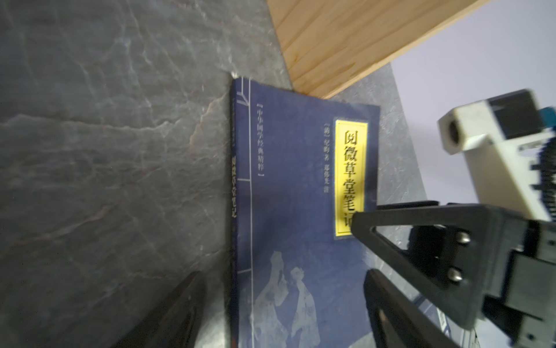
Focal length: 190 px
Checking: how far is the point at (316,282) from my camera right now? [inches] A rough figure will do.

6

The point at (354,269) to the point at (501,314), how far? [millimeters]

82

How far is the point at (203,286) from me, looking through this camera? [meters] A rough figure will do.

0.09

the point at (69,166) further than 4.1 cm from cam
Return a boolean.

true

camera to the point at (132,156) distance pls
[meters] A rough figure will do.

0.10

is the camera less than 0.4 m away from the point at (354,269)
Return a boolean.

true

